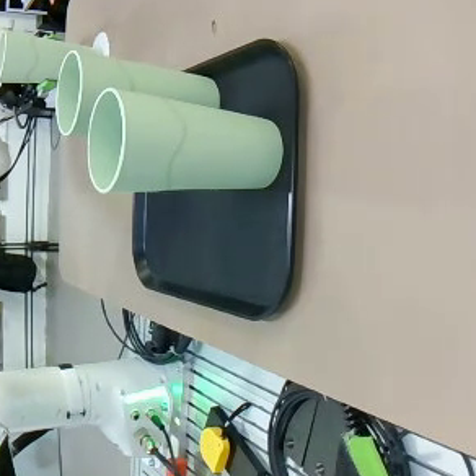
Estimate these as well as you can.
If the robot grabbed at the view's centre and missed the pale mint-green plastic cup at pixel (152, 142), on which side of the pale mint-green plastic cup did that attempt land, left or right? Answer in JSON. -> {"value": "right"}
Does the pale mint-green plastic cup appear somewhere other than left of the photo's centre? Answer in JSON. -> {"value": "no"}
